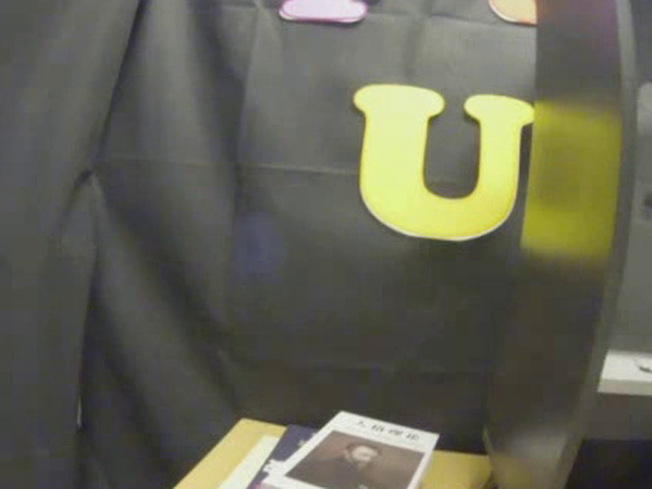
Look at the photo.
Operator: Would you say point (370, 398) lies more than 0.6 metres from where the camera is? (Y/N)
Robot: Y.
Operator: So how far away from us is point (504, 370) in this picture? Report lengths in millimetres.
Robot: Its depth is about 631 millimetres.
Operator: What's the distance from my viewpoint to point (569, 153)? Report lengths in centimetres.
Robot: Looks like 47.5 centimetres.
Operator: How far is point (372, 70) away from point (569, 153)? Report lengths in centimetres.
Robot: Roughly 49.4 centimetres in a straight line.
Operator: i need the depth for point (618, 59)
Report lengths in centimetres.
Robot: That's 33.6 centimetres.
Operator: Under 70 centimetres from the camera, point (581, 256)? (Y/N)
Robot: Y.
